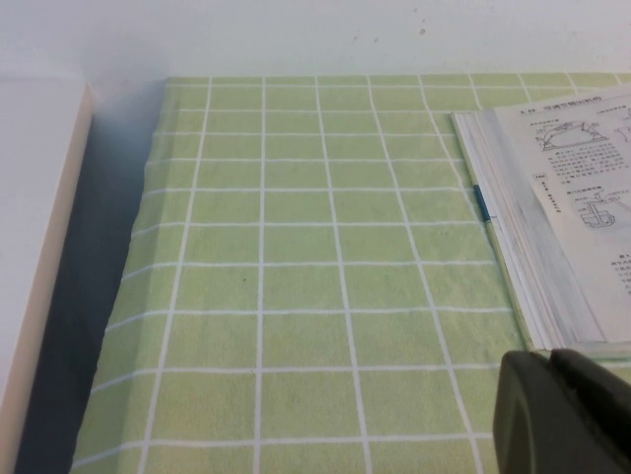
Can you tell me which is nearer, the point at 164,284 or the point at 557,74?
the point at 164,284

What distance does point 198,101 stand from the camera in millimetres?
543

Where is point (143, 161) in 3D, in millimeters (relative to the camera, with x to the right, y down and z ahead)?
(-180, -89, 640)

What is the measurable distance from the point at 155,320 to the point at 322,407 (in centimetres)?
11.1

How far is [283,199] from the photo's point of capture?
1.413 ft

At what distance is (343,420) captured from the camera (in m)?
0.290

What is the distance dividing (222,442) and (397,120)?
0.336m

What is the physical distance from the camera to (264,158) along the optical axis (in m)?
0.473

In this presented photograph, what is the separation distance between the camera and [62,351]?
0.756 meters

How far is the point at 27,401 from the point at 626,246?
36.2 cm

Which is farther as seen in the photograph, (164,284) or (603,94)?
(603,94)

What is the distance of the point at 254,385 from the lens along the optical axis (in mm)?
306

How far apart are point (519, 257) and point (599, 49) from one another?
1.073ft

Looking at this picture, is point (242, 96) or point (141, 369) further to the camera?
point (242, 96)

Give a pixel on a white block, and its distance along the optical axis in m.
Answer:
(30, 248), 0.390 m

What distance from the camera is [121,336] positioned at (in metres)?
0.338

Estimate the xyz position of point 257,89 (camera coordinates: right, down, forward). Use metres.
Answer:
(-0.051, -0.147, 0.564)

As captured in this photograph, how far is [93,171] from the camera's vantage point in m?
0.643
